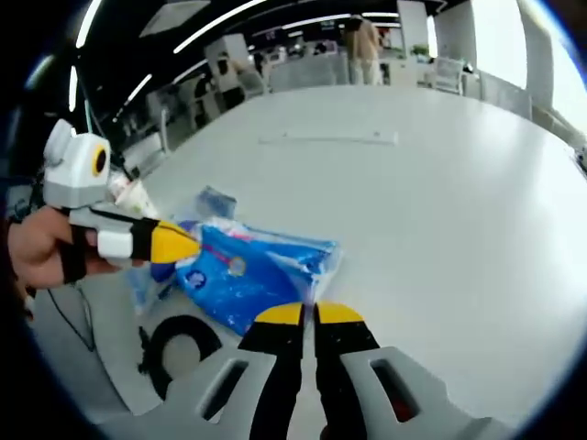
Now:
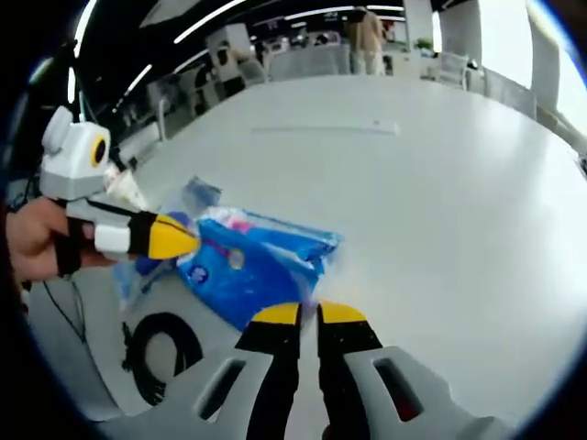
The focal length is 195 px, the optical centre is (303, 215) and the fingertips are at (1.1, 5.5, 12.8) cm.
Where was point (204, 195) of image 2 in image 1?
[219, 205]
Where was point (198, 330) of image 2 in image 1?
[217, 332]
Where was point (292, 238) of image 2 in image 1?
[292, 247]
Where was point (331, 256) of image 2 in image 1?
[328, 262]
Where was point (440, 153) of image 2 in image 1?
[437, 160]
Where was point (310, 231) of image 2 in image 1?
[310, 241]
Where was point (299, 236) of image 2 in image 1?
[299, 246]
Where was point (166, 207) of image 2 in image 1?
[179, 216]
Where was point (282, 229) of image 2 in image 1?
[283, 240]
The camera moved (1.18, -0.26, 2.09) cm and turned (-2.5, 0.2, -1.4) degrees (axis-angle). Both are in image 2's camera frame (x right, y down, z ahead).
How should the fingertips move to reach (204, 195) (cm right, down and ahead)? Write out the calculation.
In image 1: (219, 205)
Lens distortion: too large to triangulate
Estimated depth ≈ 22.3 cm
Right of the camera ≈ -12.5 cm
Down from the camera ≈ -2.5 cm
From the fingertips = (right, down, depth) - fingertips = (-12.5, -2.5, 22.3) - (1.1, 5.5, 12.8) = (-13.6, -8.0, 9.5) cm
Between the fingers? no
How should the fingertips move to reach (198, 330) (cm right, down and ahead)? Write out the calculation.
In image 1: (217, 332)
Lens distortion: too large to triangulate
Estimated depth ≈ 13.5 cm
Right of the camera ≈ -9.5 cm
Down from the camera ≈ 10.5 cm
From the fingertips = (right, down, depth) - fingertips = (-9.5, 10.5, 13.5) - (1.1, 5.5, 12.8) = (-10.6, 5.0, 0.7) cm
Between the fingers? no
